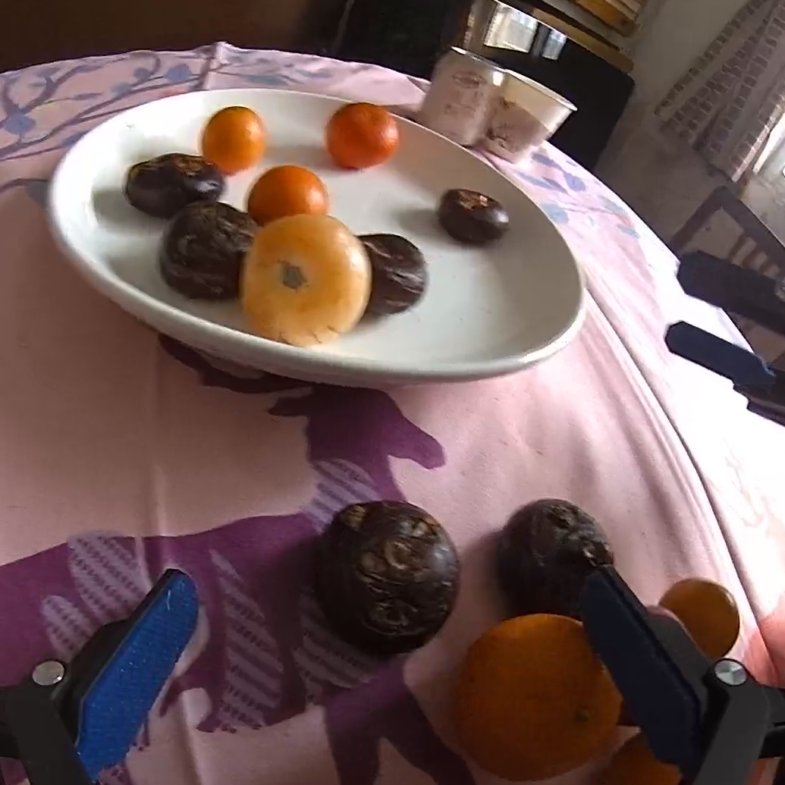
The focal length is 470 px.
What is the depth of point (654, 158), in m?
1.113
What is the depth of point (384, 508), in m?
0.121
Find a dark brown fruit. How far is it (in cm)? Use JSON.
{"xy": [387, 564], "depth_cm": 11.0}
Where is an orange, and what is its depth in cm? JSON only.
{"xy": [535, 704], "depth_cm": 9.4}
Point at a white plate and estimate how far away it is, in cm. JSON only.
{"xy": [497, 308], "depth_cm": 21.1}
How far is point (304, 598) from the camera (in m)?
0.123
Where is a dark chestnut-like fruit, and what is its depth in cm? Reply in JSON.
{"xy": [205, 243], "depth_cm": 13.8}
